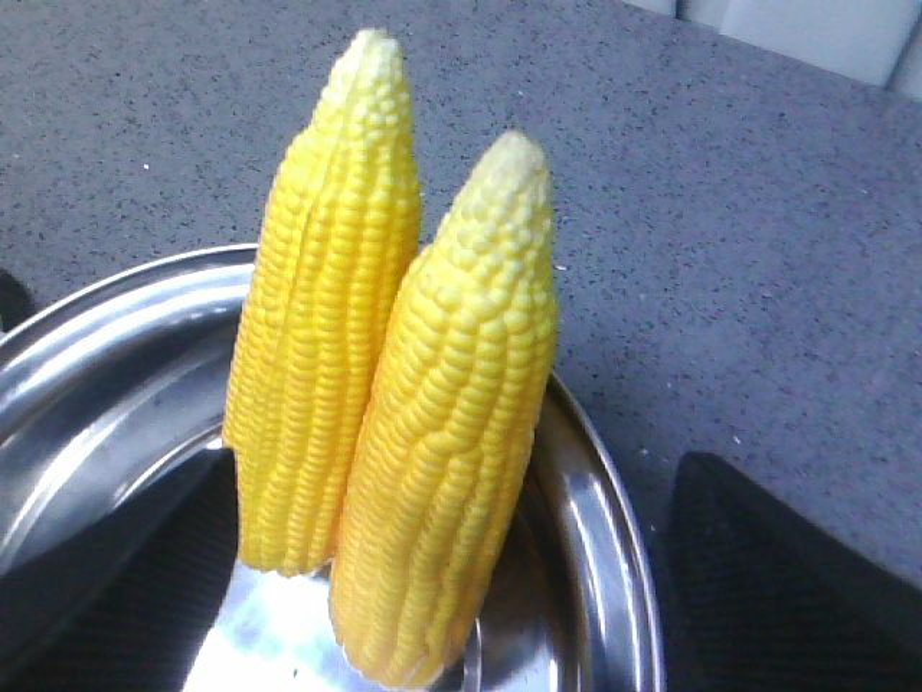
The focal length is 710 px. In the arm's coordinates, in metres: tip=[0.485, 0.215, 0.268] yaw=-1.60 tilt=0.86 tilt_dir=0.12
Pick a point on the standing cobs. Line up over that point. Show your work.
Standing cobs: pixel (447, 433)
Spot straight below the gripper: (520, 604)
Gap right in the picture: about -0.011 m
Gap up in the picture: about 0.028 m
Picture right, in the arm's axes = (cos(yaw), sin(yaw)) = (cos(-1.60), sin(-1.60)) = (-0.029, -1.000)
Picture up, in the arm's axes = (-sin(yaw), cos(yaw)) = (1.000, -0.029)
Move = gap right * picture right + gap up * picture up = -0.011 * (-0.029, -1.000) + 0.028 * (1.000, -0.029) = (0.028, 0.010) m
New position = tip + move = (0.485, 0.215) + (0.028, 0.010) = (0.513, 0.225) m
Length of the move = sqrt(0.028^2 + 0.010^2) = 0.030 m
Already lined up (within 0.02 m)? 0.030 >= 0.02, so no
